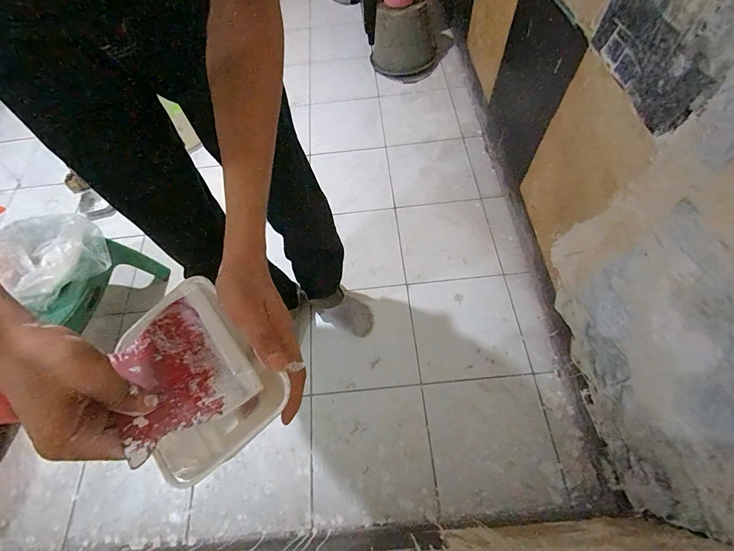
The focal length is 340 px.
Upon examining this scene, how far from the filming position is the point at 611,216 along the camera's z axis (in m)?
0.650

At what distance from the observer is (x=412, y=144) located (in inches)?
49.95

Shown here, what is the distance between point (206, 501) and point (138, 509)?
0.547 ft

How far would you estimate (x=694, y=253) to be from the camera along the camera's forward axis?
49.5 centimetres

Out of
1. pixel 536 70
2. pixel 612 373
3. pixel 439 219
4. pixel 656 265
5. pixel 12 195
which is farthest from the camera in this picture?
pixel 12 195

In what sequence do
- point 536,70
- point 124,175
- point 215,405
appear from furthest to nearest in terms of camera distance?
1. point 536,70
2. point 124,175
3. point 215,405

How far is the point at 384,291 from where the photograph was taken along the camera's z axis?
100.2 centimetres

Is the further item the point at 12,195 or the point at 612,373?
the point at 12,195

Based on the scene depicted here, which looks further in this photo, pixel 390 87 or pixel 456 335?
pixel 390 87

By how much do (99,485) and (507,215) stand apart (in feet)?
4.355

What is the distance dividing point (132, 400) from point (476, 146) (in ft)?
4.086

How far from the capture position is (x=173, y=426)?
0.266m

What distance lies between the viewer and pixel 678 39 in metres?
0.469

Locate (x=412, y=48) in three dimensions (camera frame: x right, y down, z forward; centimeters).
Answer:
(18.6, -92.2, 137.0)

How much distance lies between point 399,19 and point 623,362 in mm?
1407

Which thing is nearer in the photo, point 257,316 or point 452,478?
point 257,316

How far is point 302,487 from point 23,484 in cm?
68.5

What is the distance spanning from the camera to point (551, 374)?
873mm

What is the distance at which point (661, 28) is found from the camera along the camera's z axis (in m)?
0.491

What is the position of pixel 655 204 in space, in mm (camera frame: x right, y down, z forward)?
(465, -114, 542)

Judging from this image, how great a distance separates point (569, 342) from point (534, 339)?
3.51 inches

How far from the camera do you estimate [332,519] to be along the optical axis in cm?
76.6

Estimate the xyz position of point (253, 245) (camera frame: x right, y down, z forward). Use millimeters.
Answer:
(-111, -30, 329)
